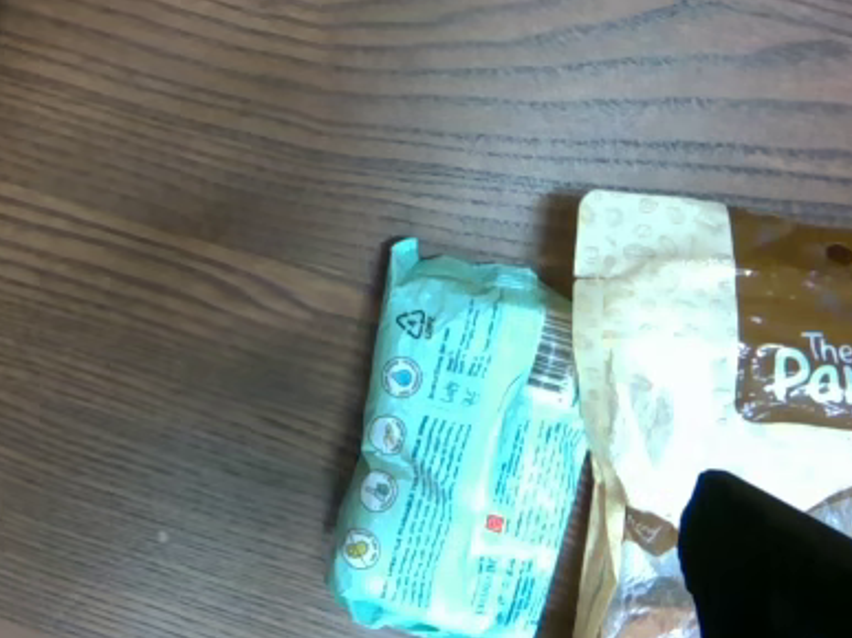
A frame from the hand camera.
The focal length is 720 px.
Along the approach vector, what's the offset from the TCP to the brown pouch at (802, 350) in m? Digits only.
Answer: 0.095
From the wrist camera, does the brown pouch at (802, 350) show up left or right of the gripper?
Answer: right
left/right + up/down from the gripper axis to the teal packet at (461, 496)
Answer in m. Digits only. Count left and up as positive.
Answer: [-0.044, -0.097]
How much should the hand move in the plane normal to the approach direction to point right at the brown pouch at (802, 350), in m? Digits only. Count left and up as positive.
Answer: [-0.134, -0.039]
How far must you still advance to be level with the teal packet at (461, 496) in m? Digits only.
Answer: 0.099
